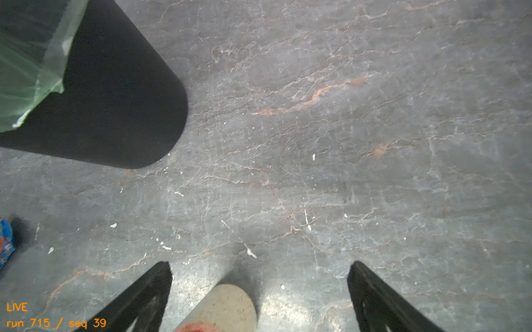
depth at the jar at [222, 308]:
18.9 centimetres
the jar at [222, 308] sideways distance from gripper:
4.0 centimetres to the left
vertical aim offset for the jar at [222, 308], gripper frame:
11.8 centimetres down
